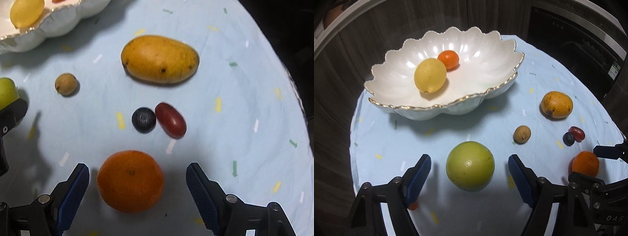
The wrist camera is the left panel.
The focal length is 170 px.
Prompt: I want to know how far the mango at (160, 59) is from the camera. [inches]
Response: 5

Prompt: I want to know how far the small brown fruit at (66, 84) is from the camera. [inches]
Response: 6

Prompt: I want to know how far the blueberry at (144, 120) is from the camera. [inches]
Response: 5

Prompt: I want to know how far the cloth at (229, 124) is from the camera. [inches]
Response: 6

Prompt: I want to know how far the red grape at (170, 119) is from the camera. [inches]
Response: 5

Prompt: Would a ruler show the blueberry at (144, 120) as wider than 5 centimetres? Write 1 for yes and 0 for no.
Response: 0

